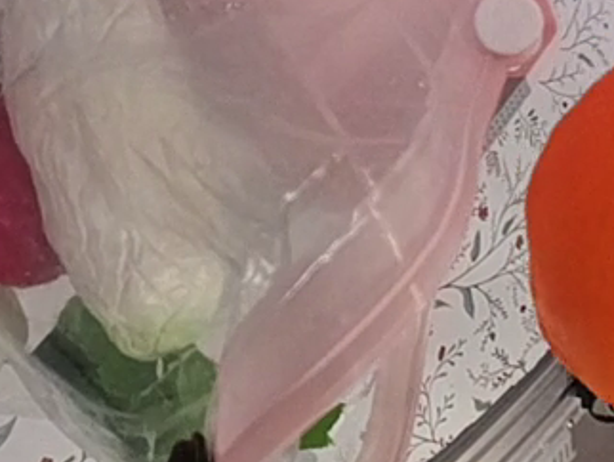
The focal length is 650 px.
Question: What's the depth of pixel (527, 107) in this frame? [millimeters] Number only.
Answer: 515

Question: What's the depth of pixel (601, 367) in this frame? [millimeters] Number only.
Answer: 120

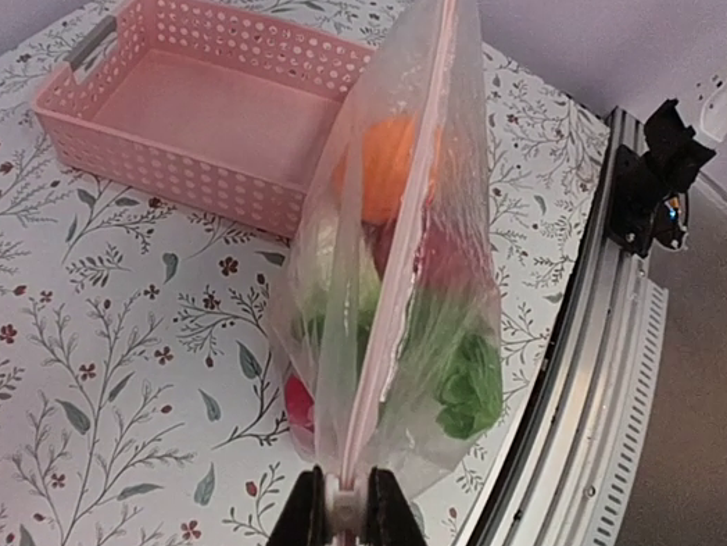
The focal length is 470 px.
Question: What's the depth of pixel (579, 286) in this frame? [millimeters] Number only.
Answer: 476

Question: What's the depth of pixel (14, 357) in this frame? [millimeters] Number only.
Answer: 298

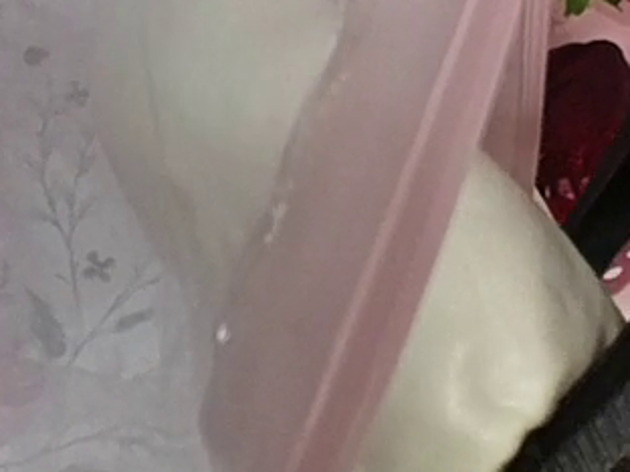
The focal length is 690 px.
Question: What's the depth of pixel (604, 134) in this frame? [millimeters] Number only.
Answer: 261

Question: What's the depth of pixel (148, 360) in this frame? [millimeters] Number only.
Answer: 295

